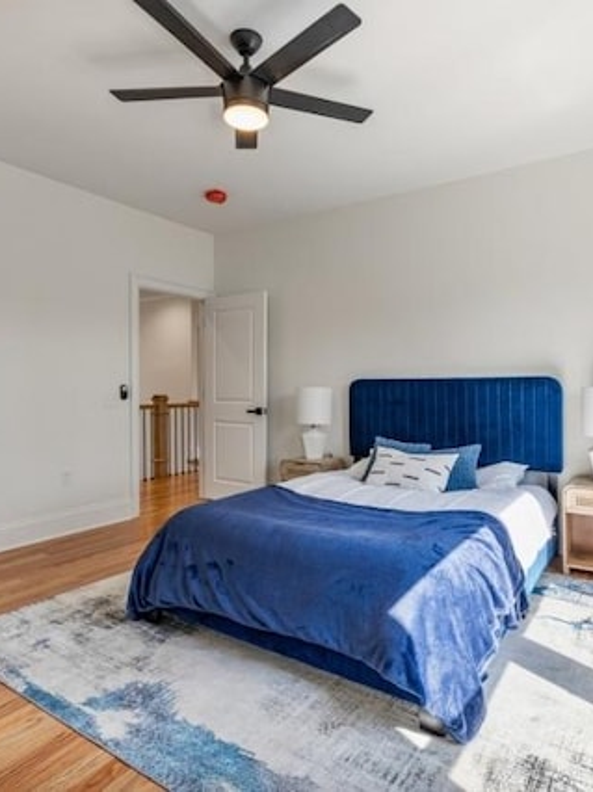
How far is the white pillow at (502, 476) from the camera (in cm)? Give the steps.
Edge pixels: (476, 471), (527, 470)
Real span ≈ 33.0 cm
Span in pixels = √((527 - 476)² + (471 - 470)²) = 51 px
Focal length ≈ 520 px
Depth = focal length · real span / span in pixels = 520 · 33.0 / 51 = 336.5 cm
